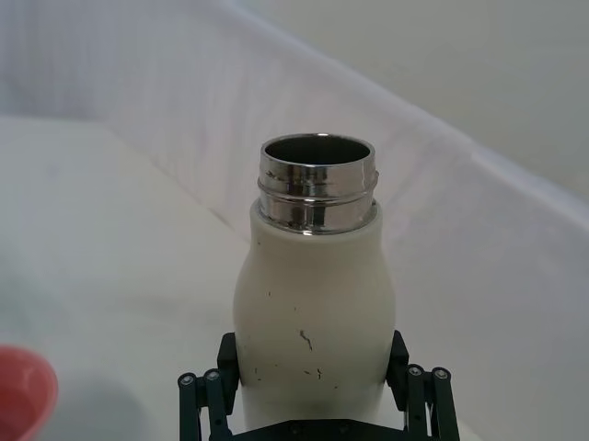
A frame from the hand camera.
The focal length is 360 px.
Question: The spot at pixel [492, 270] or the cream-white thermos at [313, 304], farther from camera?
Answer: spot at pixel [492, 270]

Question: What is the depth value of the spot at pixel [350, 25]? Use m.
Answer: 0.483

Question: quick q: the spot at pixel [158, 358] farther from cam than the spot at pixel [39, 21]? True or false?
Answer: False.

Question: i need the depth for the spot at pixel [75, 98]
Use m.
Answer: 0.731

